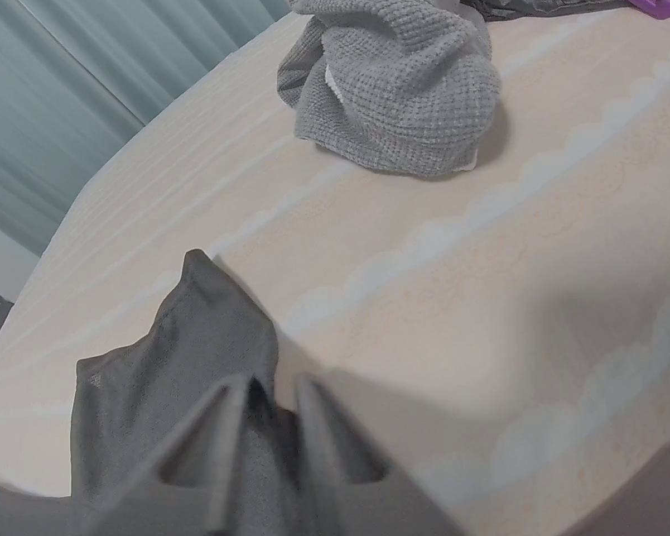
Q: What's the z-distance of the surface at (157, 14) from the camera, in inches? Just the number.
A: 30.5
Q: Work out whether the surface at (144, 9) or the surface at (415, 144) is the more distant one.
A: surface at (144, 9)
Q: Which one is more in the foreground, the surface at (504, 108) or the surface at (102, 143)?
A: surface at (504, 108)
